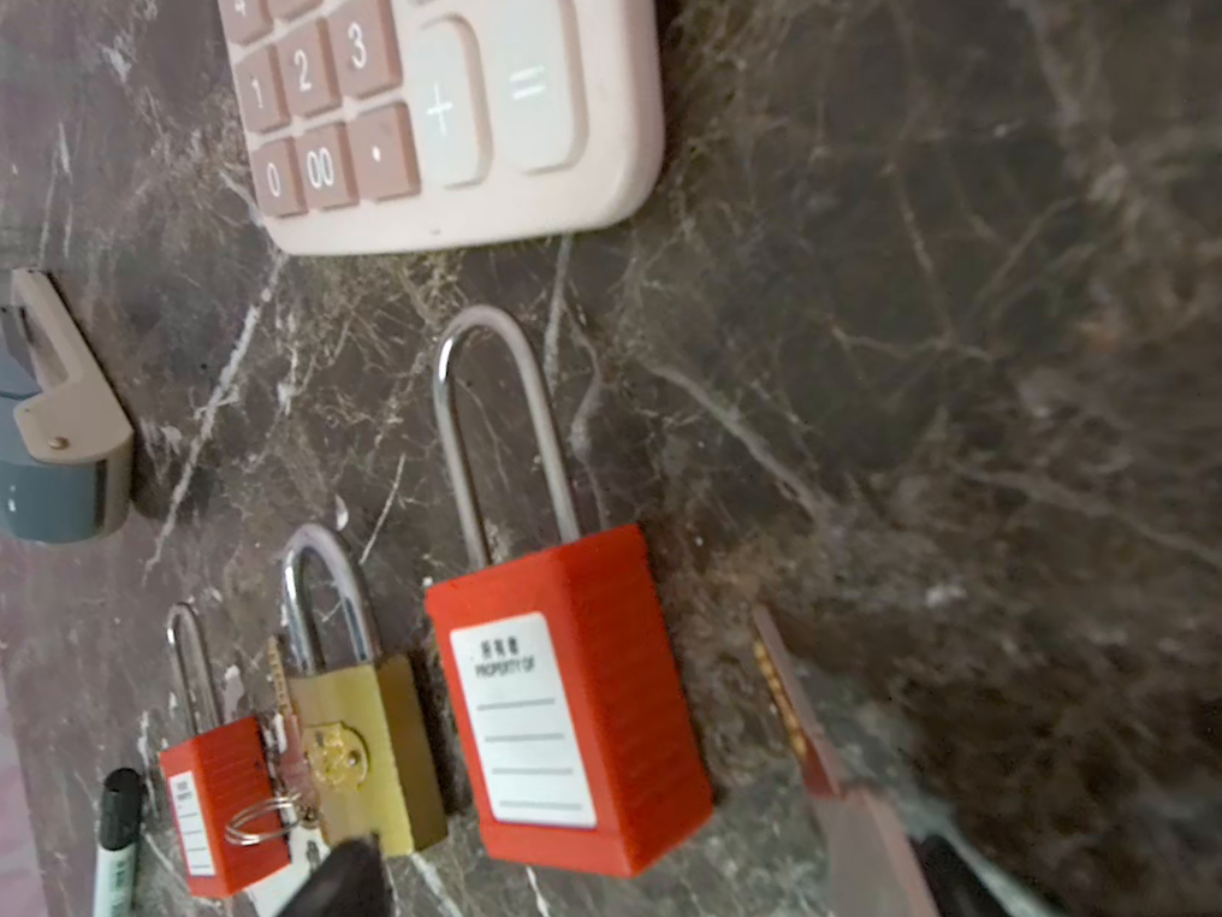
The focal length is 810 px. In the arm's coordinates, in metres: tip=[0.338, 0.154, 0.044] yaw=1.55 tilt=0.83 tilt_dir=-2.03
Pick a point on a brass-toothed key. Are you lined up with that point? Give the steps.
Brass-toothed key: pixel (853, 824)
Going straight down, the gripper lands at: (791, 766)
Error right in the picture ≈ 0.018 m
Error up in the picture ≈ 0.006 m, ignoring height (the point only appears below the landing spot because of the viewpoint)
Picture right, in the arm's axes = (cos(yaw), sin(yaw)) = (cos(1.55), sin(1.55)) = (0.021, 1.000)
Picture up, in the arm's axes = (-sin(yaw), cos(yaw)) = (-1.000, 0.021)
Move = error right × picture right + error up × picture up = 0.018 × (0.021, 1.000) + 0.006 × (-1.000, 0.021) = (-0.006, 0.018) m
Target = tip + move = (0.338, 0.154) + (-0.006, 0.018) = (0.332, 0.172) m
Length of the move = √((-0.006)² + 0.018²) = 0.019 m
Lined up (within 0.02 m)? 0.019 < 0.02, so yes
